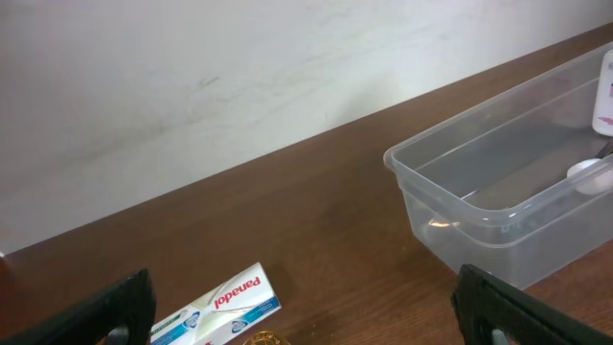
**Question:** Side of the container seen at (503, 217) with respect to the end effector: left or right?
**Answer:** That's right.

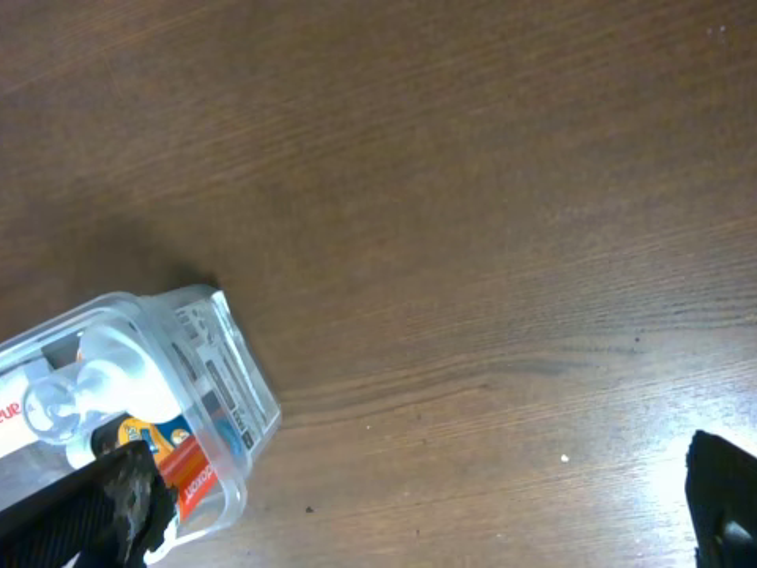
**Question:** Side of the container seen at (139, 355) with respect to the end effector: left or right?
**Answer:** That's left.

